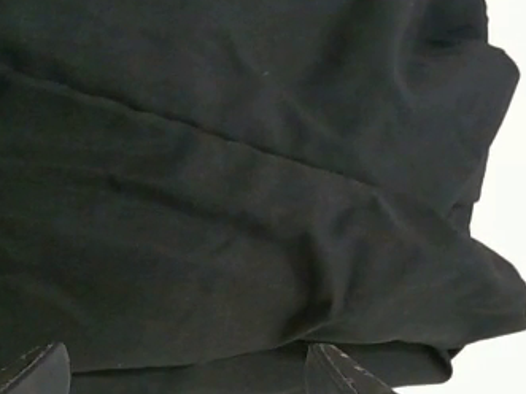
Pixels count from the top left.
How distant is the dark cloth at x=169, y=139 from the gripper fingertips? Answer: 70 millimetres
